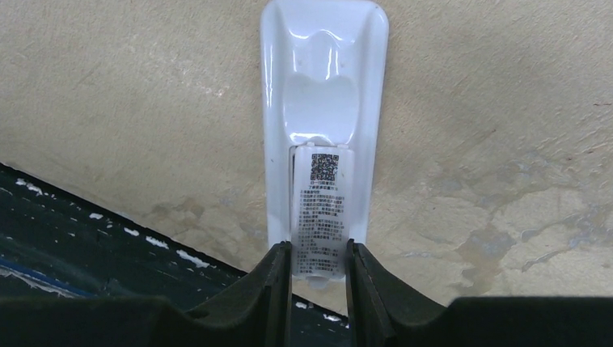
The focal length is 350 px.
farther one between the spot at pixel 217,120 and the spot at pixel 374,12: the spot at pixel 217,120
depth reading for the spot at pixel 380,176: 0.172 m
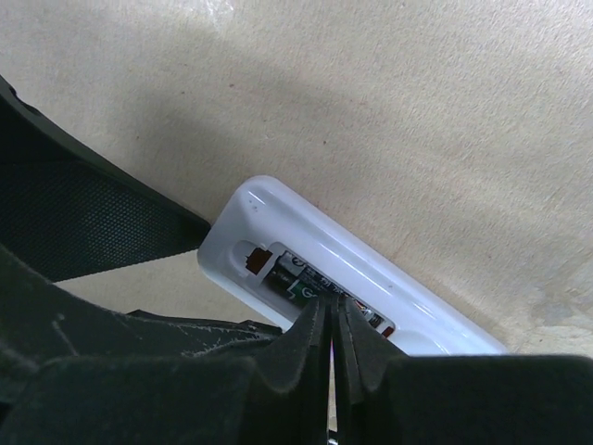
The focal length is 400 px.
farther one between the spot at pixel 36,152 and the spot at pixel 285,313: the spot at pixel 285,313
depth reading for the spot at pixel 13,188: 0.116 m
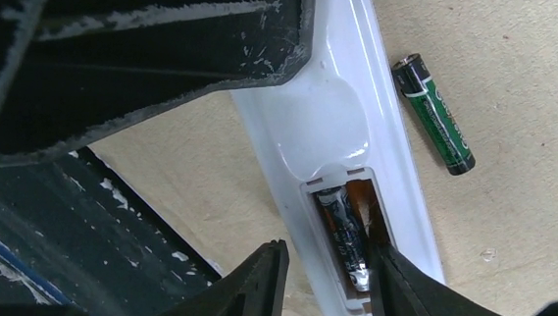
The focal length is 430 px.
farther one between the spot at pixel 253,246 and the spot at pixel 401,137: the spot at pixel 253,246
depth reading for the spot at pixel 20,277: 0.196 m
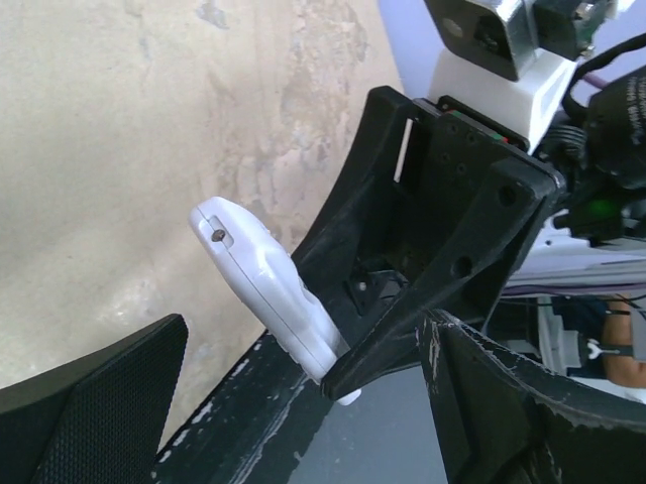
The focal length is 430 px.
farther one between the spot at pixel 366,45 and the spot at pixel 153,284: the spot at pixel 366,45
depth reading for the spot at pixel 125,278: 0.274 m
